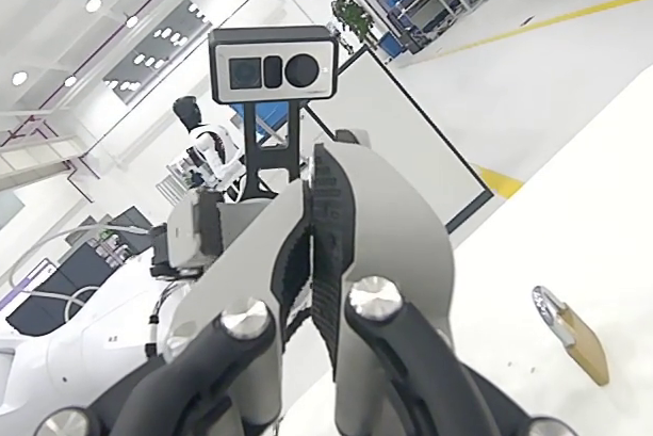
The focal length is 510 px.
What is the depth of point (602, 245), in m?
0.389
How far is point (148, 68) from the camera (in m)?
5.883
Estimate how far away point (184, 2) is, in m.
5.874
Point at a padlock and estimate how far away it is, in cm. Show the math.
Pixel: (570, 335)
Edges: (534, 288), (609, 376)
Span in the image = √((609 − 534)² + (376 − 288)²) = 116 px
True span ≈ 6.6 cm
Distance from the camera = focal length × true span ÷ span in the image = 510 × 6.6 ÷ 116 = 29.0 cm
